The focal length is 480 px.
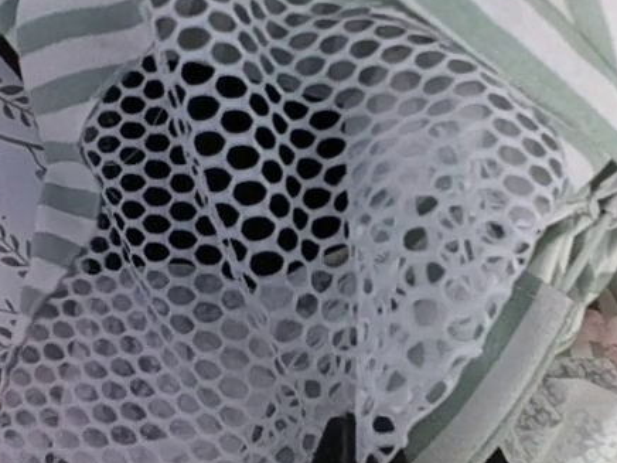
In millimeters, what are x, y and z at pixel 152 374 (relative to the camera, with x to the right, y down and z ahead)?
(-46, 42, 132)

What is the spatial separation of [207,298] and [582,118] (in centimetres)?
11.3

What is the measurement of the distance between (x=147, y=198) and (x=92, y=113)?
0.03 m

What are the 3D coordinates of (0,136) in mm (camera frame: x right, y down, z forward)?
(-118, -33, 156)

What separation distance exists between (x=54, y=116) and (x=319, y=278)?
103mm

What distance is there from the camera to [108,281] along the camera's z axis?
0.468 feet

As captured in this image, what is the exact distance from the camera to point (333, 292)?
4.49 inches

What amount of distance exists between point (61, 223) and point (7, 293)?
4.0 cm

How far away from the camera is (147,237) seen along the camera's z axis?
0.453 feet

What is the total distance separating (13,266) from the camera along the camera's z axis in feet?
0.51

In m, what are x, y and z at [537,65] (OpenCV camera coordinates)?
(0.058, -0.042, 0.109)

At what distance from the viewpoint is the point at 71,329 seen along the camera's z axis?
14.3 cm

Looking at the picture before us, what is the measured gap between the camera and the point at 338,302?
11.3cm

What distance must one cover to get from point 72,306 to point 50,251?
2.0 cm

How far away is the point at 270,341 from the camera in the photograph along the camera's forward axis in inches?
4.73

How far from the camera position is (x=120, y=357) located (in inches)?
5.35

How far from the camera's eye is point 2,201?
15.6 cm
